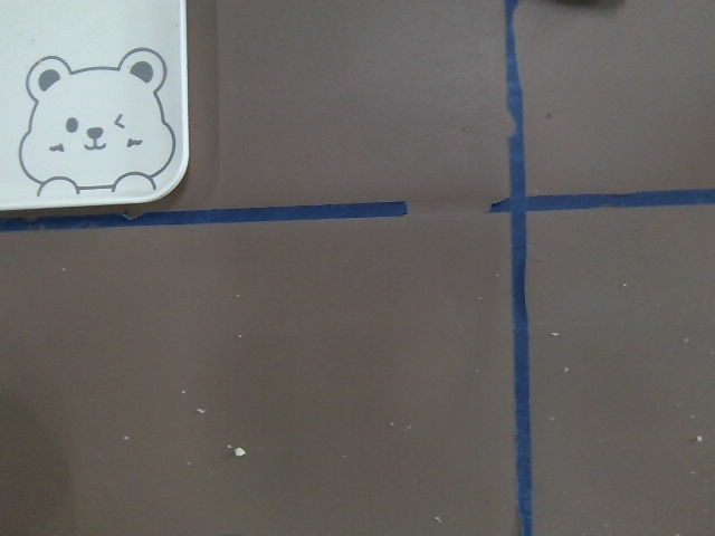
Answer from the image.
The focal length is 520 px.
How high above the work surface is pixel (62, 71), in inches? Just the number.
0.0
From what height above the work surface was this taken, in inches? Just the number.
13.6
